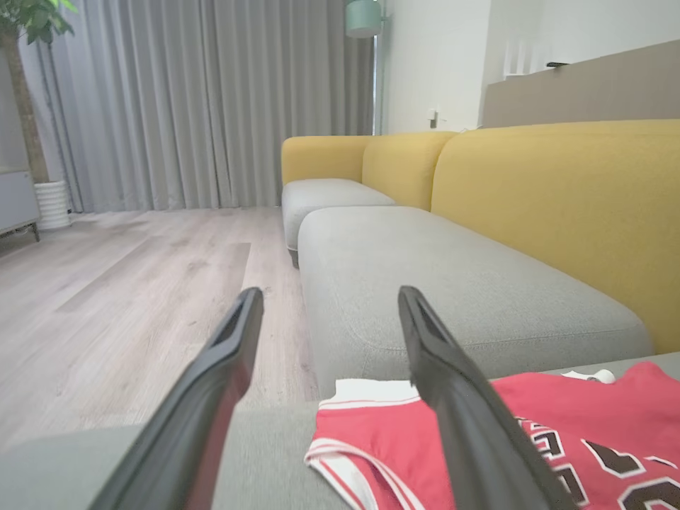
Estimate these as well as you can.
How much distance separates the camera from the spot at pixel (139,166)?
Maybe 3.214 m.
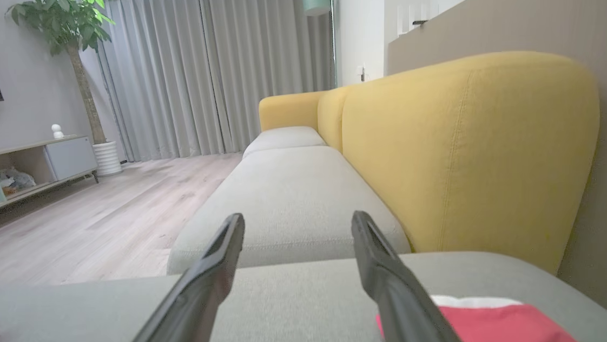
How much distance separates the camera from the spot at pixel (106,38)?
Maybe 2.727 m.
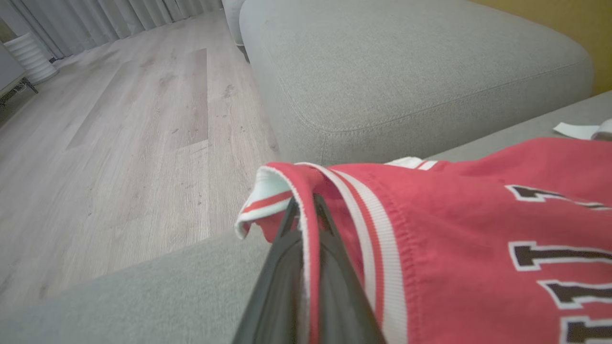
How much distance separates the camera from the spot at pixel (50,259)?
Maybe 0.662 m.
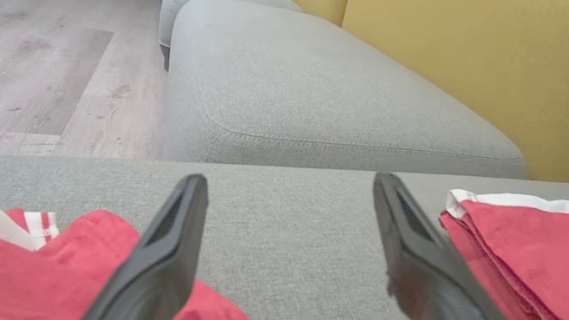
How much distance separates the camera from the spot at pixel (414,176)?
Maybe 0.422 m.
